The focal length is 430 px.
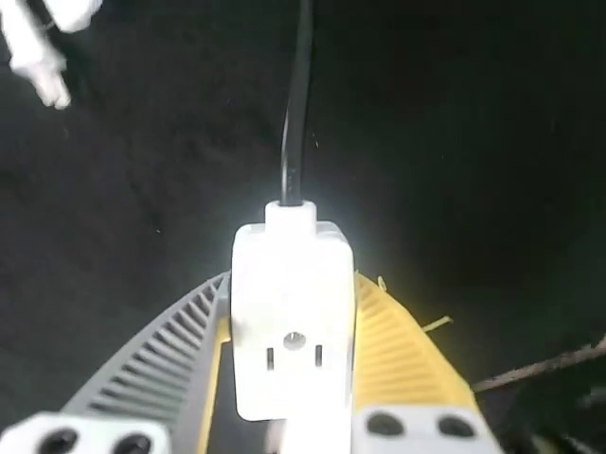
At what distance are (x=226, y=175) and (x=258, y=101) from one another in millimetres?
40

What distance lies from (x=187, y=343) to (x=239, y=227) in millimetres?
133

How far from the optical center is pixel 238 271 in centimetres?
11.5

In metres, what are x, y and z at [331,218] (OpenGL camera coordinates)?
(0.021, 0.001, -0.226)

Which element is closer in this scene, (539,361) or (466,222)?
(466,222)

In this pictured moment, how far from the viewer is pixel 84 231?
0.228 m

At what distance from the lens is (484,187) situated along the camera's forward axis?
0.723ft

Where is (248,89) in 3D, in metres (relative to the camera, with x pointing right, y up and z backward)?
(-0.020, 0.061, -0.201)

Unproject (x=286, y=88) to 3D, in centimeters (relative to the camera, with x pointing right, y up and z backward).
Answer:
(-0.2, 6.2, -20.1)

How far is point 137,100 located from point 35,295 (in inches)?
5.07

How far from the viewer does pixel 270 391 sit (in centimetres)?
12.5

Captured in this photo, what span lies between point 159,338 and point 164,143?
0.438ft

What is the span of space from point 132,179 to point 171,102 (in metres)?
0.044

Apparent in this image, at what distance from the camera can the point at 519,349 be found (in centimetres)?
26.1

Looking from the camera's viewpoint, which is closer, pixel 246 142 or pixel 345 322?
pixel 345 322

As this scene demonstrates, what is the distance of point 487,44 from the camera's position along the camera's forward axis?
19.4 centimetres

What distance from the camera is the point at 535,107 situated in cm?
20.5

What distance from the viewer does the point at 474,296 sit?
0.806ft

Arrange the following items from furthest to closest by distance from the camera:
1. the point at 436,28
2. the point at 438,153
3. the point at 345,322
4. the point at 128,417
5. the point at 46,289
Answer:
the point at 46,289 > the point at 438,153 > the point at 436,28 > the point at 345,322 > the point at 128,417

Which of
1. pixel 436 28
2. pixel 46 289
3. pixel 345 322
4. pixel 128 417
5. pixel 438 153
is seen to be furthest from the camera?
pixel 46 289

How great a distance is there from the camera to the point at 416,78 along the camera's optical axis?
20.0 centimetres

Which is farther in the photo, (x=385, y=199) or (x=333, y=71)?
(x=385, y=199)

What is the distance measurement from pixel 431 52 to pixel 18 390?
0.309 metres
